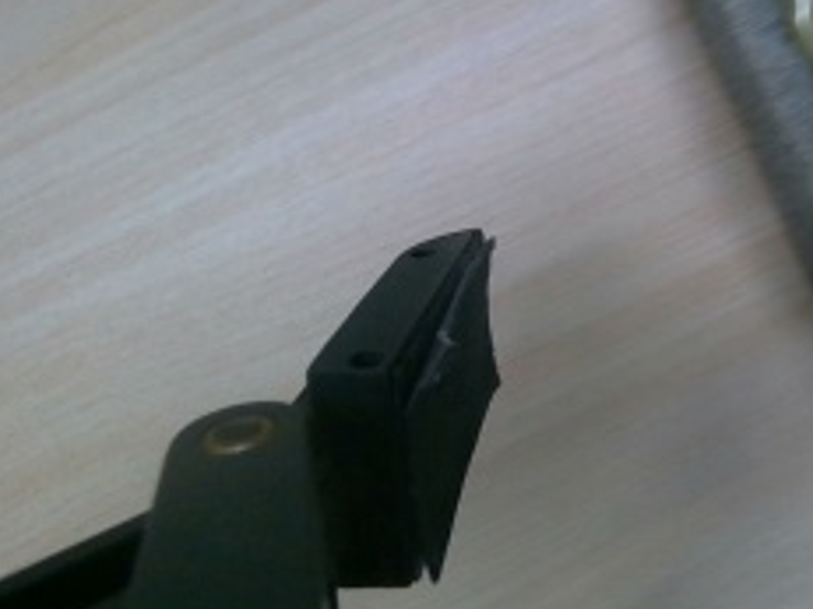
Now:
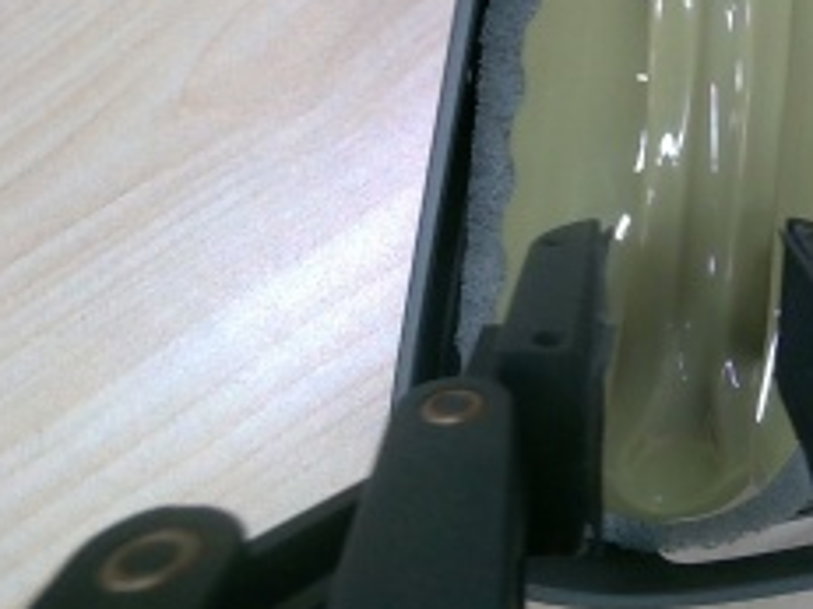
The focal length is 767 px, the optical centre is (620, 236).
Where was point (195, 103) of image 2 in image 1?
out of view
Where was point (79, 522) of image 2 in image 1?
out of view
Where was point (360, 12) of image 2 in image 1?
out of view
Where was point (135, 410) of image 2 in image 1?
out of view
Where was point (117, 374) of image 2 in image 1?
out of view
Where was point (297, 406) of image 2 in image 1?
out of view
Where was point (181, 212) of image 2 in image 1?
out of view
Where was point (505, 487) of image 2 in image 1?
on the gripper
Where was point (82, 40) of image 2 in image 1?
out of view
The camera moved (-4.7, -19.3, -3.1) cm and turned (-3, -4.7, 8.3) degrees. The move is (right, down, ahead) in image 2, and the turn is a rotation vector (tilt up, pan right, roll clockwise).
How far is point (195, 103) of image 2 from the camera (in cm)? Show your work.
Match in image 1: out of view, so can't triangulate
Estimated depth: about 16.5 cm
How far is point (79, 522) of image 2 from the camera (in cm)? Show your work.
Match in image 1: out of view, so can't triangulate
Estimated depth: about 16.5 cm
